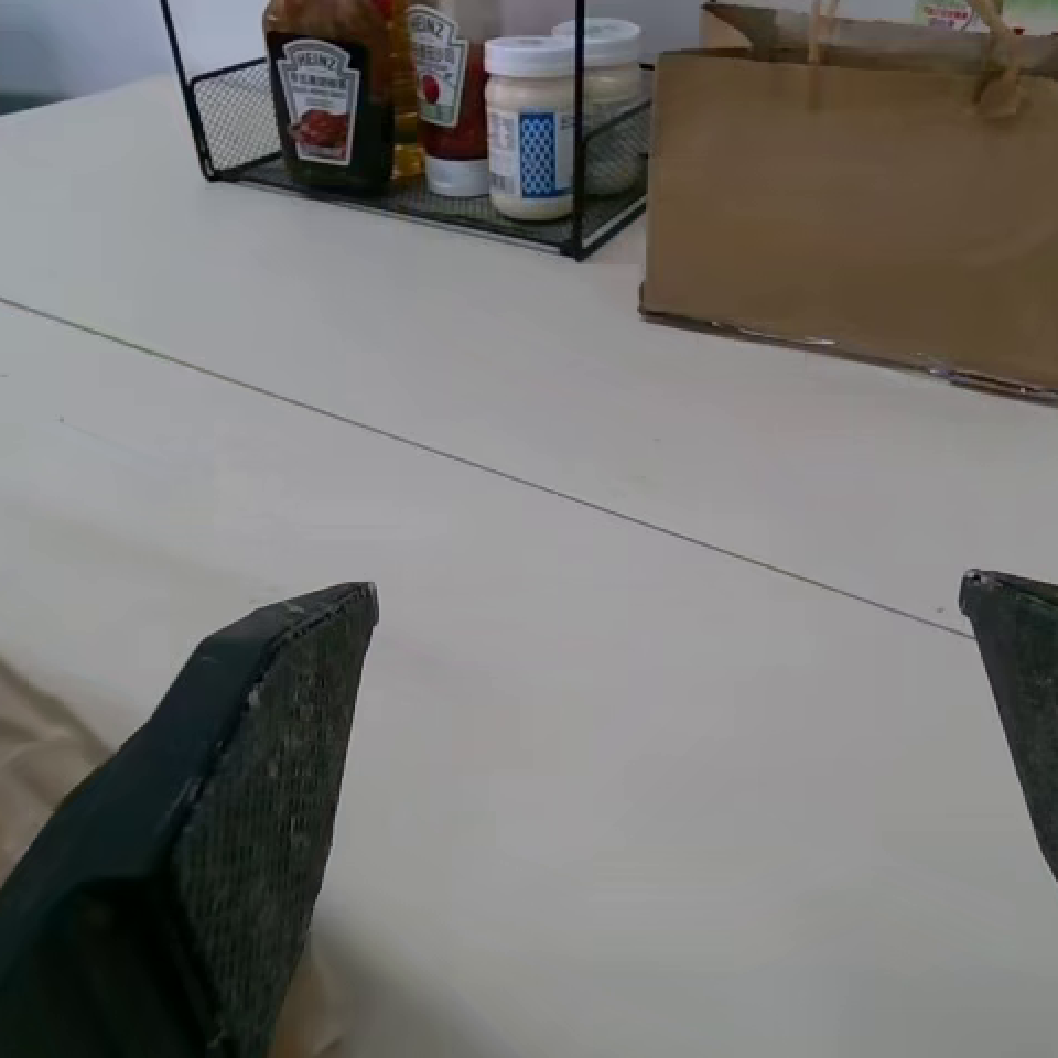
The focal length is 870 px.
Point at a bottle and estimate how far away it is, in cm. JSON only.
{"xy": [325, 45], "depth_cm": 51.6}
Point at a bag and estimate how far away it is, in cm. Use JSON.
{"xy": [913, 197], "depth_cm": 38.0}
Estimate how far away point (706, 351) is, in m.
0.431
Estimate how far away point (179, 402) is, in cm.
37.9
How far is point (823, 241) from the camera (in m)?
0.403
